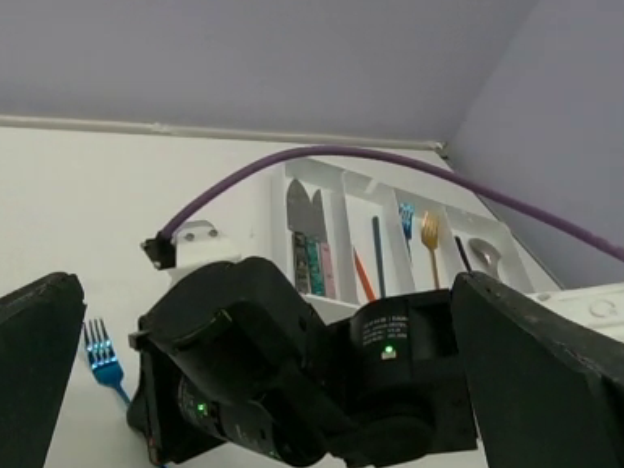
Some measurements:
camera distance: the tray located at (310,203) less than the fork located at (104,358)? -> No
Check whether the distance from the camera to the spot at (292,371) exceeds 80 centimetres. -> No
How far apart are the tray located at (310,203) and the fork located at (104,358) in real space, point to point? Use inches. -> The 3D distance between the tray located at (310,203) and the fork located at (104,358) comes to 14.5 inches.
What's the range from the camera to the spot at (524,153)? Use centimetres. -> The camera sees the spot at (524,153) at a depth of 103.3 centimetres.
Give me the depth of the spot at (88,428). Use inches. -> Relative to the camera, the spot at (88,428) sits at a depth of 18.9 inches.
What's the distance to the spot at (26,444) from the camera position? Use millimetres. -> The z-distance from the camera to the spot at (26,444) is 118 millimetres.
